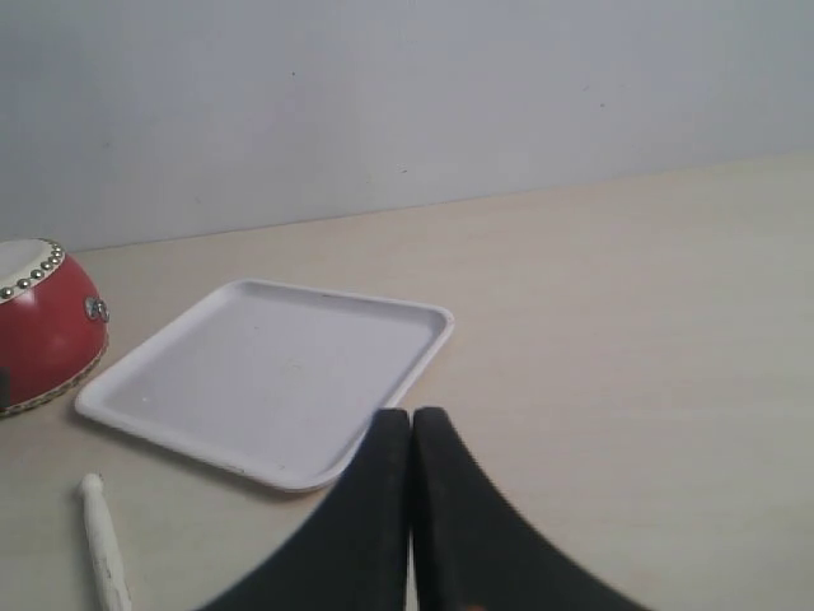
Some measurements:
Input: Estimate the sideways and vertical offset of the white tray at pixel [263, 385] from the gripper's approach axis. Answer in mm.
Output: Left: 106 mm, then down: 169 mm
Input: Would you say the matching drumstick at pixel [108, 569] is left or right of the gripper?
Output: Left
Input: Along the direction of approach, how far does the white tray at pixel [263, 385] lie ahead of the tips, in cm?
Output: Approximately 32.2 cm
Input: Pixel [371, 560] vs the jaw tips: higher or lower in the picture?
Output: Lower
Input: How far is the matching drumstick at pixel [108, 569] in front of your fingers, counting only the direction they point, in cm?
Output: Approximately 17.7 cm
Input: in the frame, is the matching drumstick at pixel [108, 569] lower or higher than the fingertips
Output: Lower
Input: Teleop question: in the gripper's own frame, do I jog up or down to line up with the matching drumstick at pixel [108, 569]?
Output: Down
